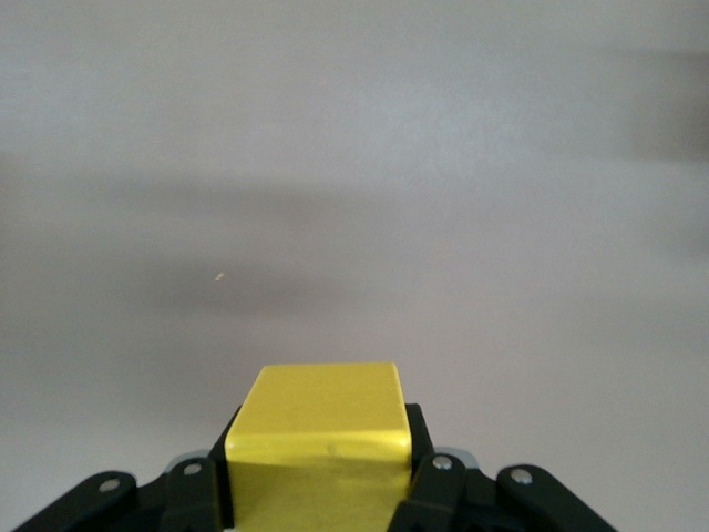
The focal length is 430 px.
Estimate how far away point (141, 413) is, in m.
0.512
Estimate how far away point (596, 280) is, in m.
0.461
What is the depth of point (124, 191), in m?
0.448
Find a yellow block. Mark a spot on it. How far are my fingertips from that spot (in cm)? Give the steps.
Where the fingertips would meet: at (329, 423), depth ≈ 16.4 cm
Yellow block: at (318, 443), depth ≈ 11.5 cm
Forward = object depth - fingertip depth = 11.5 - 16.4 = -4.9 cm
Right of the fingertips ≈ 0.0 cm
Down from the fingertips ≈ -1.2 cm
Total distance = √(forward² + right² + down²) = √((-4.9)² + 0.0² + (-1.2)²) = 5.0 cm
